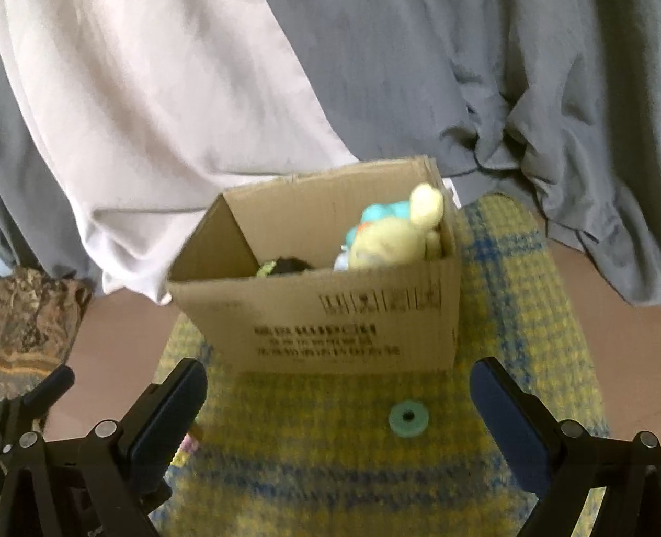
- Could you estimate how far the yellow plush toy at x=390, y=233 is from the camera? I need it in centimeters.
- 20.8 centimeters
- From where this photo was taken, how far away is the cardboard box at x=333, y=322? I need it in centimeters.
- 23.8 centimeters
- From this vantage point, how far off is the spot at pixel x=481, y=338? I need it in centimeters.
- 29.6 centimeters
- is the spot at pixel x=286, y=183 closer than 80 centimeters to the camera
- yes
- Compute the norm of the vector from the yellow plush toy at x=390, y=233 to the cardboard box at x=333, y=322. I need it in centimeters.
- 7.9 centimeters
- Estimate the camera's range to the spot at pixel x=144, y=387. I need it in centimeters.
- 36.6 centimeters
